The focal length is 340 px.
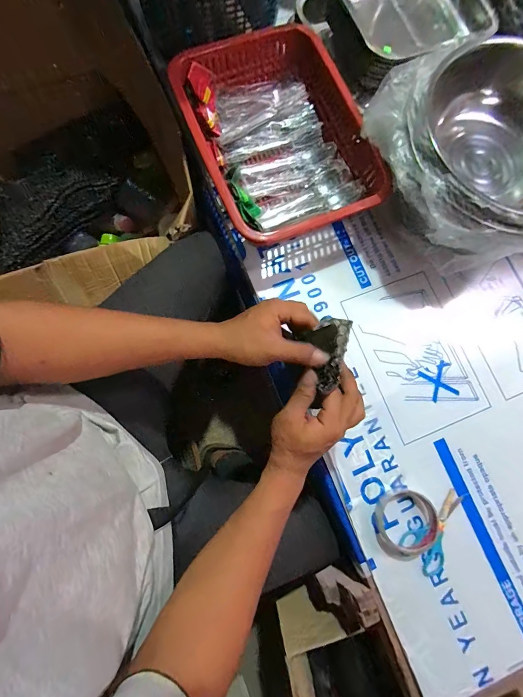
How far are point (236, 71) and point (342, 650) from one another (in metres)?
1.199

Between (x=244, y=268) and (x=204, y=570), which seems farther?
(x=244, y=268)

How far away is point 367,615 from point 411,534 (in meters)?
0.125

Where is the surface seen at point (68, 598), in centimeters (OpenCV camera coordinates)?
(-13.5, 17.5, 23.6)

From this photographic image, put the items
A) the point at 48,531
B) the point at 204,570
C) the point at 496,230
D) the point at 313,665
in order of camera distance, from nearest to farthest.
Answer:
the point at 48,531 < the point at 204,570 < the point at 496,230 < the point at 313,665

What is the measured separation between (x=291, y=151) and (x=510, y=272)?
1.416ft

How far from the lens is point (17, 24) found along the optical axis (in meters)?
0.598

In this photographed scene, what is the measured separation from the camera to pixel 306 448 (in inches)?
13.97

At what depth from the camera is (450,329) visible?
1.846 ft

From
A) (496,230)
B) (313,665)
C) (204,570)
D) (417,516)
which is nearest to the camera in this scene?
(204,570)

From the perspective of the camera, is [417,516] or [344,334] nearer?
[344,334]

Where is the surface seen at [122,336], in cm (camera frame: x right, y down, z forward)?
(-13.6, -1.2, 33.2)

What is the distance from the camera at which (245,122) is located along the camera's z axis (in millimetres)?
567

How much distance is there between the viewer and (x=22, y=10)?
1.864 feet

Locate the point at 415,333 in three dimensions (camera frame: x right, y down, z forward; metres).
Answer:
(0.253, -0.025, 0.555)

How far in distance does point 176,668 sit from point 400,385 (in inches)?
17.29

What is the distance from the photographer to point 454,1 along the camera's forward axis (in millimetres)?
591

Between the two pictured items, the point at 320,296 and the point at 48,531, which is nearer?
the point at 48,531

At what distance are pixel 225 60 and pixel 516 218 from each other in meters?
0.509

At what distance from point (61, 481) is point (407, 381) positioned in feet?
1.568

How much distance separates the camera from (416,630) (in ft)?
1.534

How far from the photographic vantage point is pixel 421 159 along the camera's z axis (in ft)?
1.455

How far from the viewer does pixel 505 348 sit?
559 millimetres
